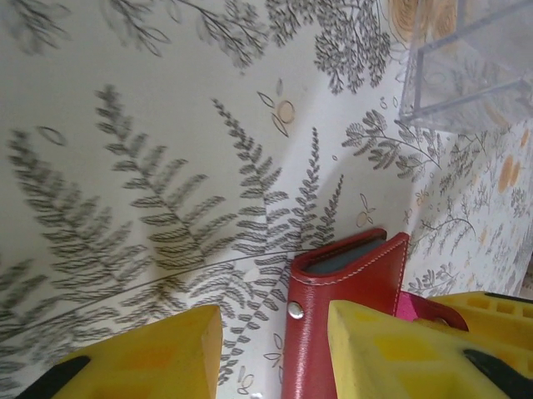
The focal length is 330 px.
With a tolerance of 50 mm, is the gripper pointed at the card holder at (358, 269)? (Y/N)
Y.

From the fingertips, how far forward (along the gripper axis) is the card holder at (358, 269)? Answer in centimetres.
3.3

